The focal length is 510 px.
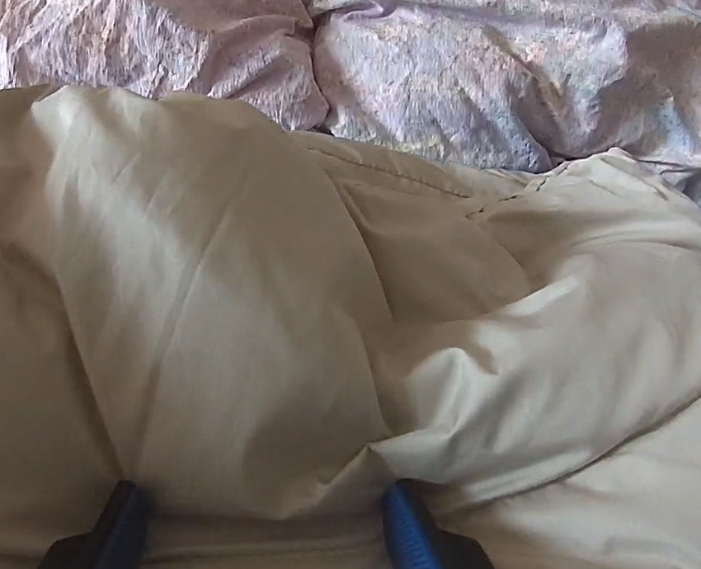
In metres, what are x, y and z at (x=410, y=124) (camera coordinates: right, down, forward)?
(0.054, -0.137, 0.416)

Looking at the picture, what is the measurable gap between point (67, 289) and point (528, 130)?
1.358ft

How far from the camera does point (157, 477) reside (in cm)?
9.5

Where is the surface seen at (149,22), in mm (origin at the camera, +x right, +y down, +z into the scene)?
(-157, -231, 366)

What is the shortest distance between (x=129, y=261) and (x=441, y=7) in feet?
1.37

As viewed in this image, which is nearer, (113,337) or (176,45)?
(113,337)

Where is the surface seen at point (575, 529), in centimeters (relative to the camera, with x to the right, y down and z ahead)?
(5.6, 5.5, 10.2)

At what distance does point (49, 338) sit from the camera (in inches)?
3.70

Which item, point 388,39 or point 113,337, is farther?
point 388,39

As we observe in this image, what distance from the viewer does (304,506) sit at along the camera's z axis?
0.10 metres

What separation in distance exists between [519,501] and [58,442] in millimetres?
107

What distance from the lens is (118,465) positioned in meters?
0.10

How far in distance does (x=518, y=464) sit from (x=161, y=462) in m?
0.08

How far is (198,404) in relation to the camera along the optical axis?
9.5cm

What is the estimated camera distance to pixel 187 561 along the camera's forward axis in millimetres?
95

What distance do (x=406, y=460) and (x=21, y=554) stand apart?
88mm

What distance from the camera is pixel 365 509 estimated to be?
10.8 centimetres

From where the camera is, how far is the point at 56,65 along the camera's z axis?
36.7 centimetres

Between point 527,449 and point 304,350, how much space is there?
0.06 metres

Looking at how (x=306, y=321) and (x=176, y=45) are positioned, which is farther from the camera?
(x=176, y=45)

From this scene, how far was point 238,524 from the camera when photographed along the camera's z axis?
100 millimetres
